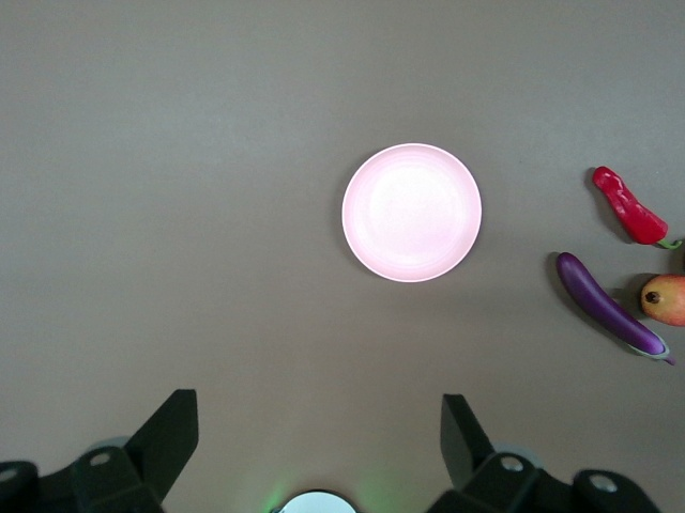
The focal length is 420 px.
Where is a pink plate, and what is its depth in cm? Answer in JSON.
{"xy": [412, 198], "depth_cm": 60.9}
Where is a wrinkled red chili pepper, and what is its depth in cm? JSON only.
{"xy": [640, 223], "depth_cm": 58.6}
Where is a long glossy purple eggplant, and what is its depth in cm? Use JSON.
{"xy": [579, 282], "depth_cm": 59.7}
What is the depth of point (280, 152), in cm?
60.7
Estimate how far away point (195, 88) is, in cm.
59.3
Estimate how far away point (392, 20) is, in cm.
56.8
